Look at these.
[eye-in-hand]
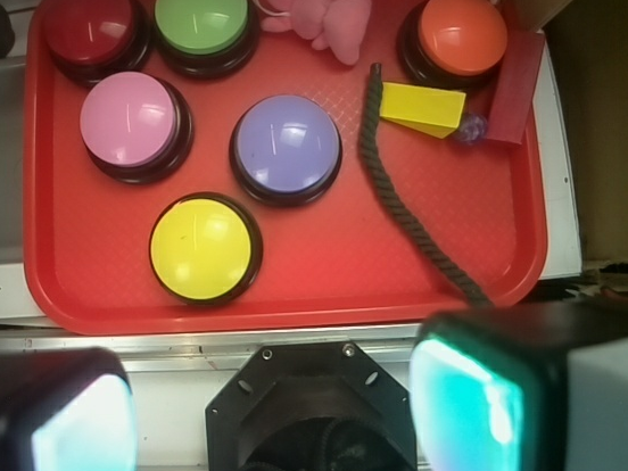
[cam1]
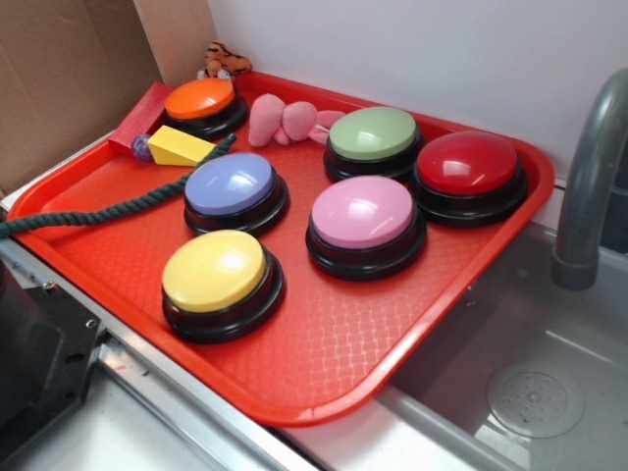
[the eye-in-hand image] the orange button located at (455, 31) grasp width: 7.0 cm.
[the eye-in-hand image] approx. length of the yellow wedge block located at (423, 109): 6.3 cm.
